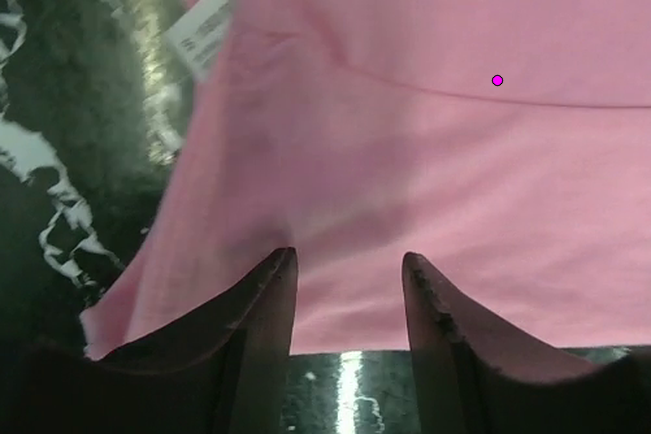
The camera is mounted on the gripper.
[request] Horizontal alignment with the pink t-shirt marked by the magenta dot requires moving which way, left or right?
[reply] Right.
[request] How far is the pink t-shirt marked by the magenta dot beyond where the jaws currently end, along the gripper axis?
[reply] 3.8 cm.
